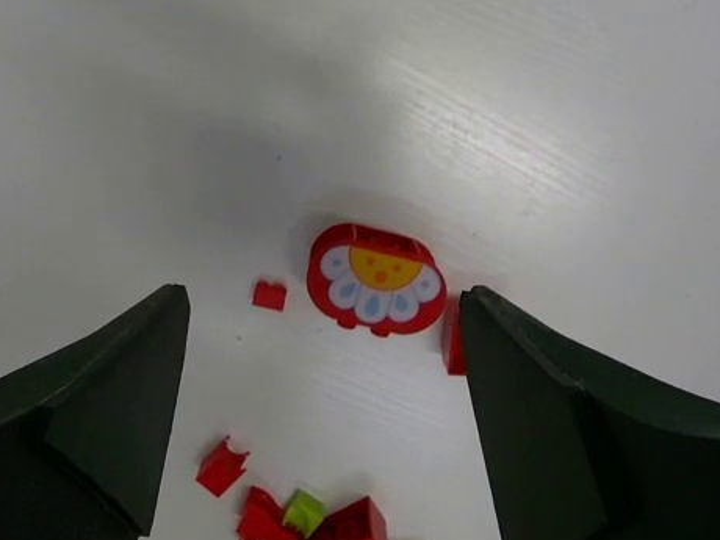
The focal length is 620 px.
The lime-green studded plastic brick lies roughly 221mm from the fingertips.
